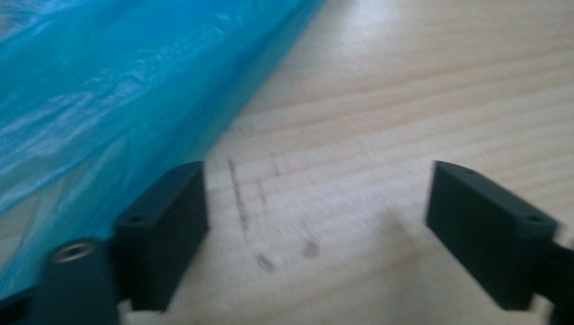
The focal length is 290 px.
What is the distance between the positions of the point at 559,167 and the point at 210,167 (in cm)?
16.3

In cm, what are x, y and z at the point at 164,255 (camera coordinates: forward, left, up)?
(6.7, 2.8, -2.1)

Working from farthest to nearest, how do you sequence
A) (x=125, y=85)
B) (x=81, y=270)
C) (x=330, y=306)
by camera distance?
1. (x=125, y=85)
2. (x=330, y=306)
3. (x=81, y=270)

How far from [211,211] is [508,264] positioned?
94 millimetres

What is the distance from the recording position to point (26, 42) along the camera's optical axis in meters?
0.134

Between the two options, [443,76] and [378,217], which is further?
[443,76]

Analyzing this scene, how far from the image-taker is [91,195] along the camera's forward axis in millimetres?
98

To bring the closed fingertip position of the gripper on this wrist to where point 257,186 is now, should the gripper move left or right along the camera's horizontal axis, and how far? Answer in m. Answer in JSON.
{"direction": "left", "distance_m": 0.022}

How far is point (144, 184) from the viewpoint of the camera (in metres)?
0.102

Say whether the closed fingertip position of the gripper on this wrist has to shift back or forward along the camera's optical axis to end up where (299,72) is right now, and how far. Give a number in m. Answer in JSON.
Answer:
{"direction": "forward", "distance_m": 0.032}

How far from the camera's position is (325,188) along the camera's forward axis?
0.403 feet

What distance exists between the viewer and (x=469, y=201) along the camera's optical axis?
7.7cm

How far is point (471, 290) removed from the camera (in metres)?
0.112

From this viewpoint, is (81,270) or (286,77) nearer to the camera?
(81,270)

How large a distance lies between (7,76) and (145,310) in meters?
0.131

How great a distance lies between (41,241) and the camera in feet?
0.300

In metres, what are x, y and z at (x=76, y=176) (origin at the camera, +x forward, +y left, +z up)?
(0.100, 0.072, -0.005)

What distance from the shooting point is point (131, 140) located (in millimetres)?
107

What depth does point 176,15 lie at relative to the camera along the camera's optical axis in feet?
0.476

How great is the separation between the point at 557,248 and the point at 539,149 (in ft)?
0.351

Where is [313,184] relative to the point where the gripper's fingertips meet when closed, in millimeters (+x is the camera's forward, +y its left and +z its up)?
(10, -1, -2)

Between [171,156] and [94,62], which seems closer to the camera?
[171,156]

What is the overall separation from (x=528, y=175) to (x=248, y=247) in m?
0.132

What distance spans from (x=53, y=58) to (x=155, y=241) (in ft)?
0.409

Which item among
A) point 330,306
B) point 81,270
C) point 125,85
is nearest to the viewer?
point 81,270

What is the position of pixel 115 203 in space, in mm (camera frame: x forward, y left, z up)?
(99, 58, -14)

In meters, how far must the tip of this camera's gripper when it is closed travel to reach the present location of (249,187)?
0.026
